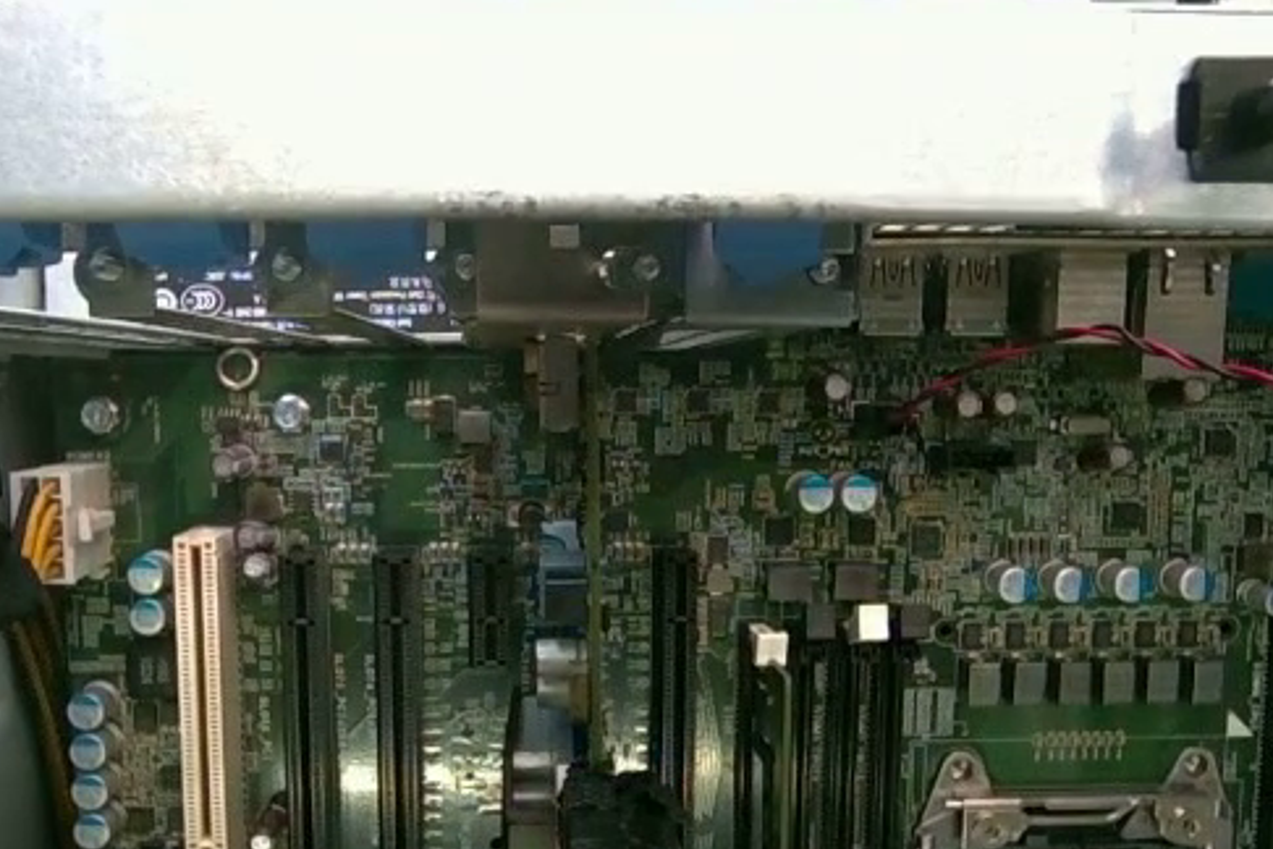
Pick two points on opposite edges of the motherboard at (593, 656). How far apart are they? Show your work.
Actual size: about 27.4 cm
Edge pixels: (69, 639), (1265, 679)
Size in the image = sqrt((1265 - 69)^2 + (679 - 639)^2) = 1197 px
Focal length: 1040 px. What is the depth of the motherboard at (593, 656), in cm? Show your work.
Depth = focal length * actual size / size in the image = 1040 * 27.4 / 1197 = 23.8 cm
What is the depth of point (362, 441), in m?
0.23
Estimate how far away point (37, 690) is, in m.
0.22
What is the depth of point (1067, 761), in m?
0.24
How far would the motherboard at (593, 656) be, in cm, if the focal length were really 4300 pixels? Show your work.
Depth = focal length * actual size / size in the image = 4300 * 27.4 / 1197 = 98.4 cm
